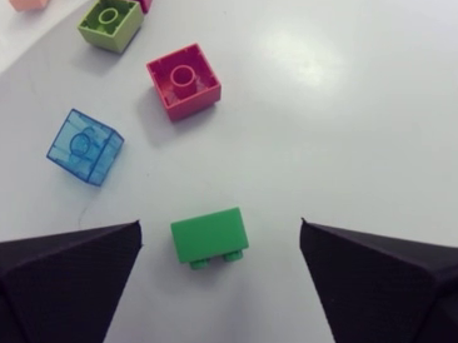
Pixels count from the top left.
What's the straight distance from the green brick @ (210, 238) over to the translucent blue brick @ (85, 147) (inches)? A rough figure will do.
approx. 3 inches
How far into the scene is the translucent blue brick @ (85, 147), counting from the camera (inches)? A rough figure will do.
approx. 6 inches
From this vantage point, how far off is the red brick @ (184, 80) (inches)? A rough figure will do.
approx. 6 inches
